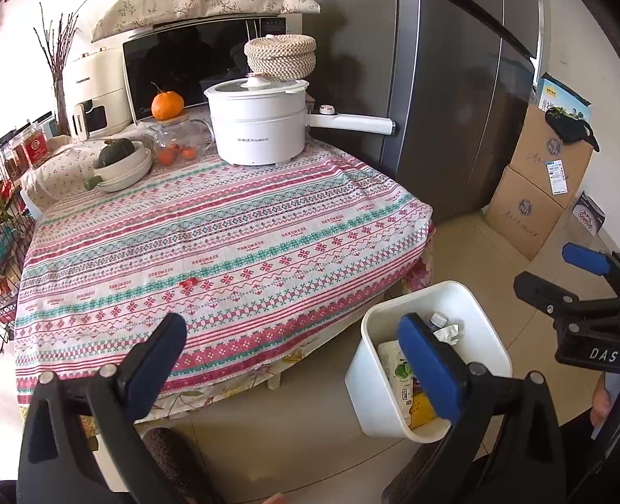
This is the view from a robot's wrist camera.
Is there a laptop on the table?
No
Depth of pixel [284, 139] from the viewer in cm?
49.1
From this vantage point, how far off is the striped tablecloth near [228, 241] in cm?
37.1
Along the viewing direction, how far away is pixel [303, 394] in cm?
48.9
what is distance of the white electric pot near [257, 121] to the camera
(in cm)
43.7
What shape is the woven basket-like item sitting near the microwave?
Round
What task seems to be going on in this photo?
Clearing trash off the table
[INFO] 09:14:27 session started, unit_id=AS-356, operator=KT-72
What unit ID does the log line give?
The unit ID in the log line is AS-356.
